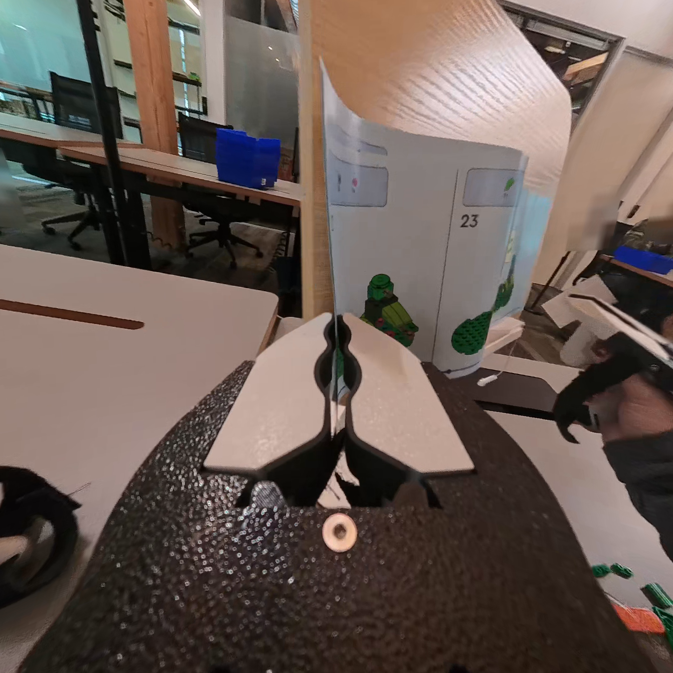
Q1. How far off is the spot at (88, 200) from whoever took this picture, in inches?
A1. 87.1 inches

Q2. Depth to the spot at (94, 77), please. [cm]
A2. 112.4 centimetres

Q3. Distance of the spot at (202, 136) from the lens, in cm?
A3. 223.0 centimetres

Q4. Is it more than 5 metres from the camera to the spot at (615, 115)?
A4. No

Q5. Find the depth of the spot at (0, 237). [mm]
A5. 2036 millimetres

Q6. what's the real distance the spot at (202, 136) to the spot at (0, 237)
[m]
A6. 1.630 metres

